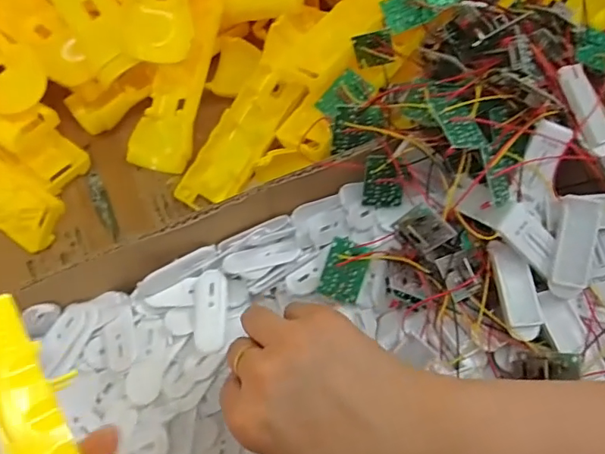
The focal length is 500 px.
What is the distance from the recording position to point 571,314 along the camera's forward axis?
289 millimetres

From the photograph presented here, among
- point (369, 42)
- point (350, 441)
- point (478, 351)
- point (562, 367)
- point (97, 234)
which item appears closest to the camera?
point (350, 441)

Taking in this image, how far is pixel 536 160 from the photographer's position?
11.70 inches

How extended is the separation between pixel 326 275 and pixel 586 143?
0.580 ft

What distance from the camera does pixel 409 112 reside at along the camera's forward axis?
0.302 meters

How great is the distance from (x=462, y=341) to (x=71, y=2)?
1.174 feet

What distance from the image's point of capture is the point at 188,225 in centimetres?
28.6

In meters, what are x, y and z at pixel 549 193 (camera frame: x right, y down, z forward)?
(0.147, -0.020, 0.297)

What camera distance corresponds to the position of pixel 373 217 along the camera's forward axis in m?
0.321

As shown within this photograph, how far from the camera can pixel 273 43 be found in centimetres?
38.3

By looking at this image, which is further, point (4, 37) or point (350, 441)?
point (4, 37)

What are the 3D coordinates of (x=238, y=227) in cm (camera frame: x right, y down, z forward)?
(-4.0, 0.0, 31.2)

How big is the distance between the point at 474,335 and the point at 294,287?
0.110 metres

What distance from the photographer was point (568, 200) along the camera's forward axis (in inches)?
11.37

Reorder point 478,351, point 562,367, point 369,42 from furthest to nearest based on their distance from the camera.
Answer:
point 369,42
point 478,351
point 562,367

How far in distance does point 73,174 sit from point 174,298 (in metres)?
0.150

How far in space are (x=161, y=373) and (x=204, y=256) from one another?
0.073 meters

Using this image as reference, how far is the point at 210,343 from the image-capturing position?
30.3 cm

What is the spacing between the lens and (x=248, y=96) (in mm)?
387

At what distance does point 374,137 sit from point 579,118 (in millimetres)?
125

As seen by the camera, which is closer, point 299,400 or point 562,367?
point 299,400

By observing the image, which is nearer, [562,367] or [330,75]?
[562,367]

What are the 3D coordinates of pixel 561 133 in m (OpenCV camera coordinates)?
(0.152, -0.055, 0.293)
